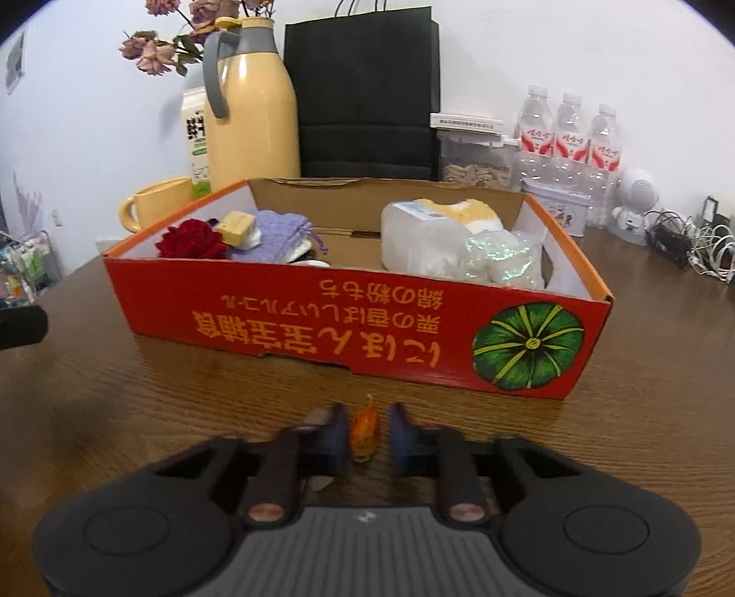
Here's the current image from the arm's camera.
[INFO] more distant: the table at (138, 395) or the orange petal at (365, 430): The table.
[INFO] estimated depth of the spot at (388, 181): 33.5 centimeters.
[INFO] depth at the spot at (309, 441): 9.4 centimeters.
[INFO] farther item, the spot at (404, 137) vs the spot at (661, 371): The spot at (404, 137).
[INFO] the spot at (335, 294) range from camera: 16.5 centimeters.
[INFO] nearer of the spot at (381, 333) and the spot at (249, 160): The spot at (381, 333).
